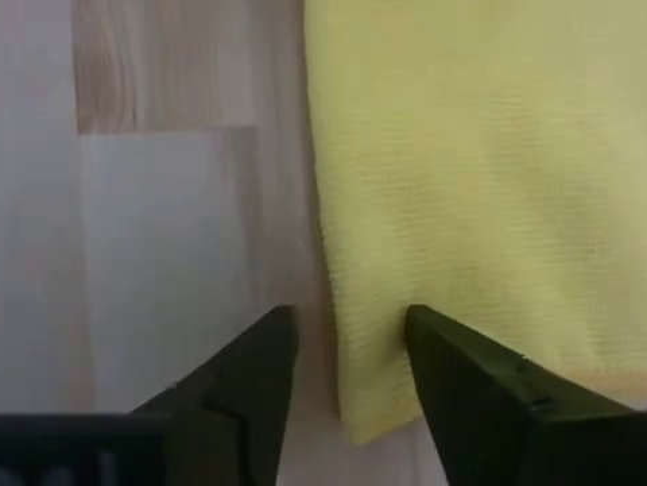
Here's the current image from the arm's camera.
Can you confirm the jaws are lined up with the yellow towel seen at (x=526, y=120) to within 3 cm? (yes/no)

No.

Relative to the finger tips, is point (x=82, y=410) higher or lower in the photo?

Lower.

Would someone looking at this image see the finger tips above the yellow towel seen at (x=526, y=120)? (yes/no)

No.

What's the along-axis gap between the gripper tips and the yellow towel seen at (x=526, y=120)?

1.6 cm.

